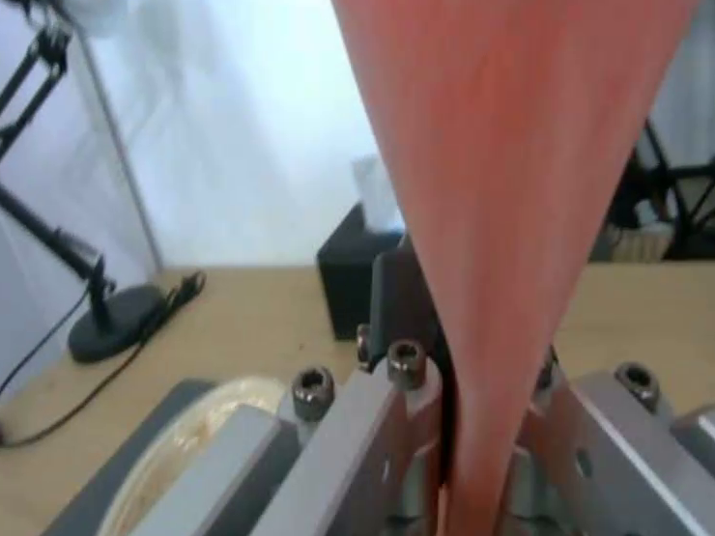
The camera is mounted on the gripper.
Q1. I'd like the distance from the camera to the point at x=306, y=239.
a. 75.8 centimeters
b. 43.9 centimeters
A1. a

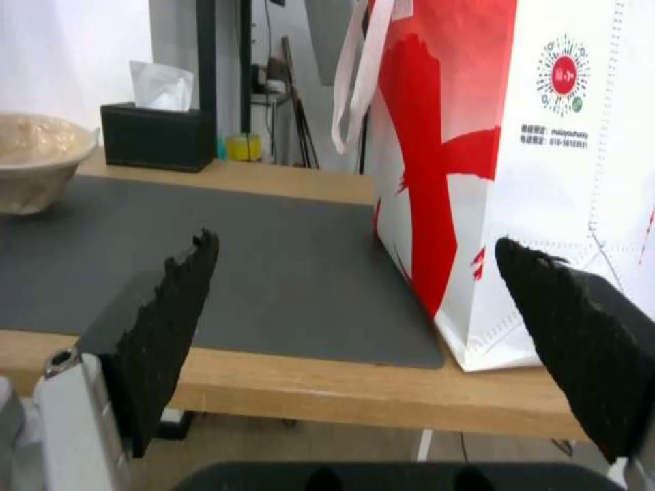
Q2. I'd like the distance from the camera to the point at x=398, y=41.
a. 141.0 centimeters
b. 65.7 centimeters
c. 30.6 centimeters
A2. c

